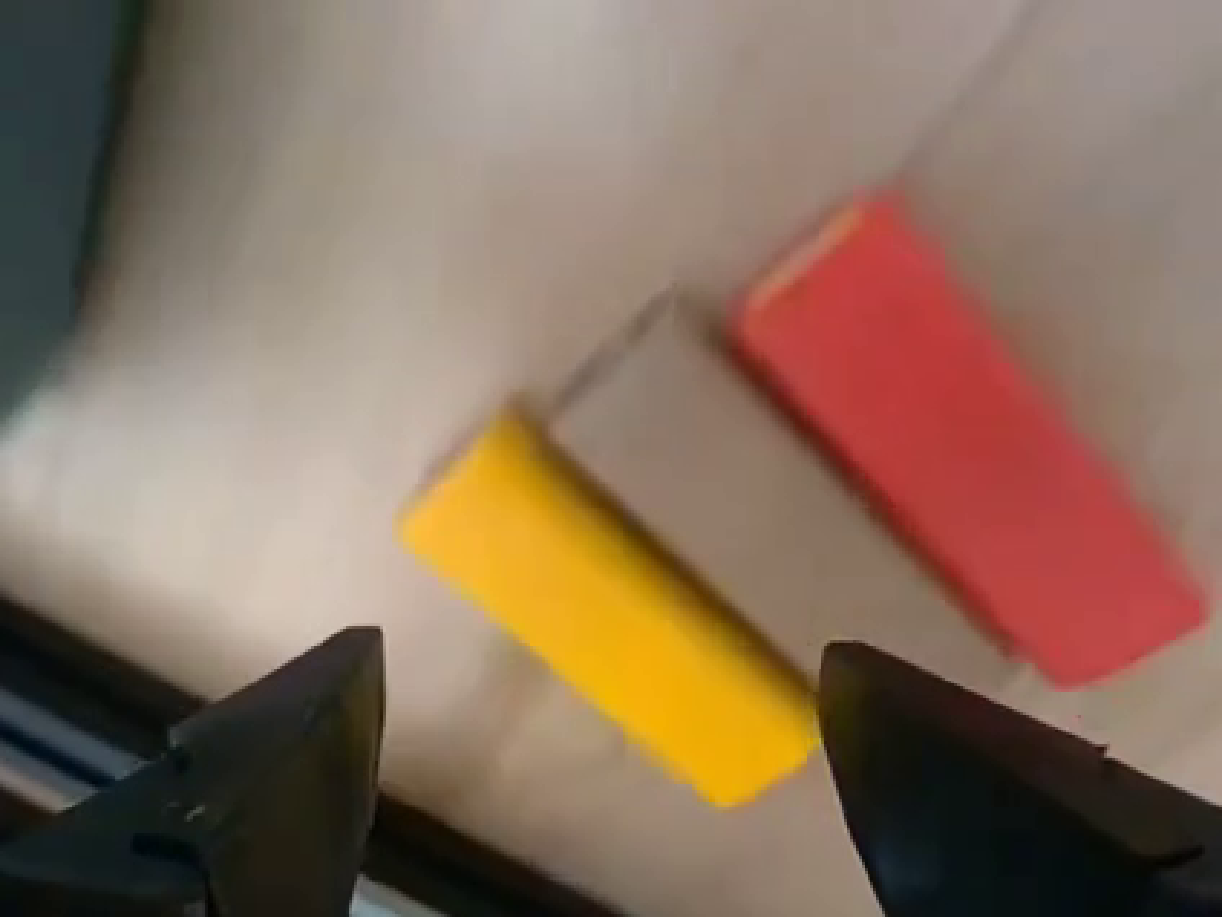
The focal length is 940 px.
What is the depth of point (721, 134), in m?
0.125
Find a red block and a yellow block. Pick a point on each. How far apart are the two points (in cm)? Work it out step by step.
Red block: pixel (871, 347), depth ≈ 12.1 cm
Yellow block: pixel (514, 532), depth ≈ 14.2 cm
Difference in the image plane ≈ 5.3 cm
Depth difference = 14.2 - 12.1 = 2.1 cm
Distance = sqrt(difference in the image plane^2 + depth difference^2) = sqrt(5.3^2 + 2.1^2) = 5.7 cm
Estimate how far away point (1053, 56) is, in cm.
11.5
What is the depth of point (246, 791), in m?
0.069
